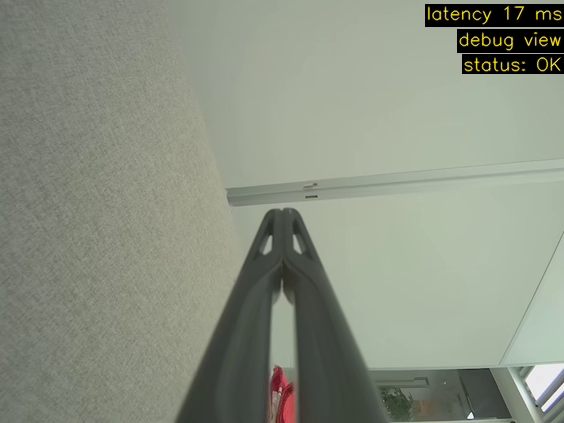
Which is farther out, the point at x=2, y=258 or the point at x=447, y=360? Farther: the point at x=447, y=360
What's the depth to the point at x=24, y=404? Roughly 12.7 centimeters from the viewpoint.
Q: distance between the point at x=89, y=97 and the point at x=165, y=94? ~11.5 centimeters
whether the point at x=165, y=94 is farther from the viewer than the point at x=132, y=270 Yes.
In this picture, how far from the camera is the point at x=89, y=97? 17.8 centimeters, roughly.
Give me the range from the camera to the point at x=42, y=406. Depth: 13.5 centimeters.
